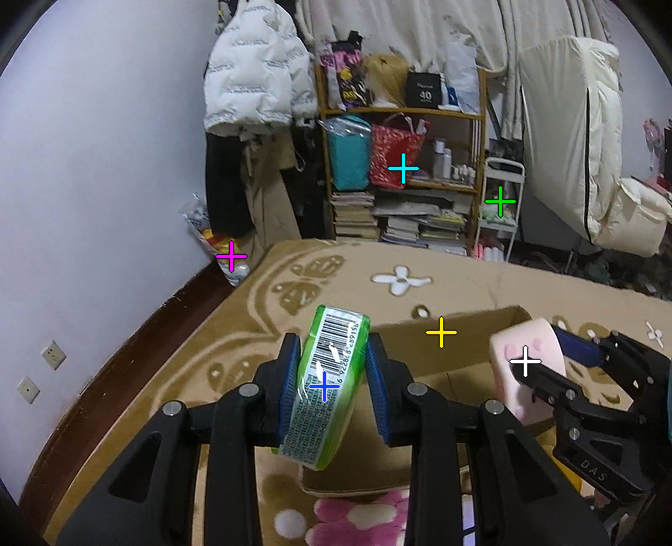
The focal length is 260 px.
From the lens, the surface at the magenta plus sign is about 1.143 metres away.
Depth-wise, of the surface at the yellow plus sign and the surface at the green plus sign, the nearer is the surface at the yellow plus sign.
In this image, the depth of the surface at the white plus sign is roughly 0.121 metres.
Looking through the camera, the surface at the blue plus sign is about 0.101 metres away.
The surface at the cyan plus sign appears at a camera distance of 0.943 metres.
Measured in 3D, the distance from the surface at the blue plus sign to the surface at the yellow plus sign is 0.184 metres.
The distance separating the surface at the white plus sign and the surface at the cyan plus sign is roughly 0.964 metres.
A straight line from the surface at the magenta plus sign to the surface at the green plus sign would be 1.265 metres long.
